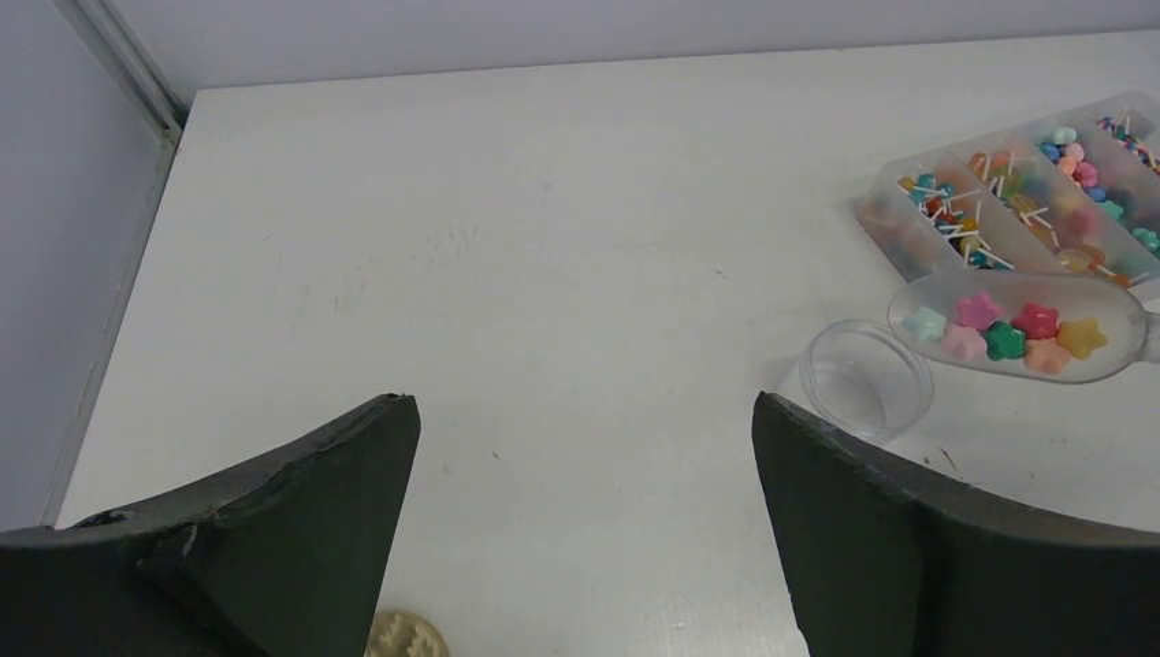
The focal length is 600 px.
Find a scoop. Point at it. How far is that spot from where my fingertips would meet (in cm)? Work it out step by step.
Where the fingertips would meet: pixel (581, 407), depth ~ 14.9 cm
Scoop: pixel (1085, 297), depth ~ 30.6 cm
Forward = object depth - fingertip depth = 30.6 - 14.9 = 15.7 cm
Right of the fingertips ~ 26.1 cm
Down from the fingertips ~ -3.7 cm
Distance = sqrt(forward**2 + right**2 + down**2) = sqrt(15.7**2 + 26.1**2 + (-3.7)**2) = 30.7 cm
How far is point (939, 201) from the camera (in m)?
0.502
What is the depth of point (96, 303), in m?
0.503
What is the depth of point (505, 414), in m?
0.432
